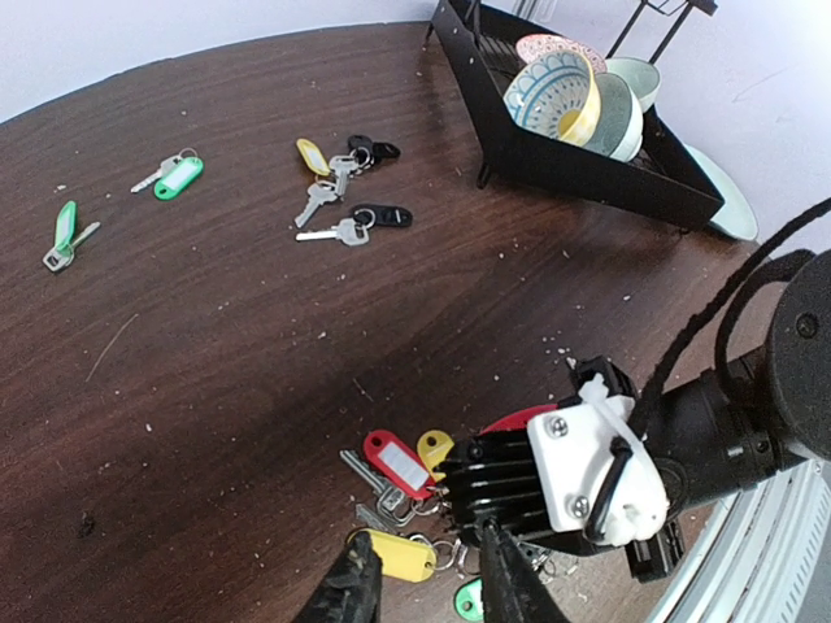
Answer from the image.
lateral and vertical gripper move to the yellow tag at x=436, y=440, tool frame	0.002 metres to the right, 0.083 metres down
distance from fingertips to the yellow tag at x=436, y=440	0.161 metres
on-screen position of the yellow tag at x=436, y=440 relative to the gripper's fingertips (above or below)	above
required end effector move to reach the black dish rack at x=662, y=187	0.216 metres to the right, 0.053 metres up, 0.323 metres forward
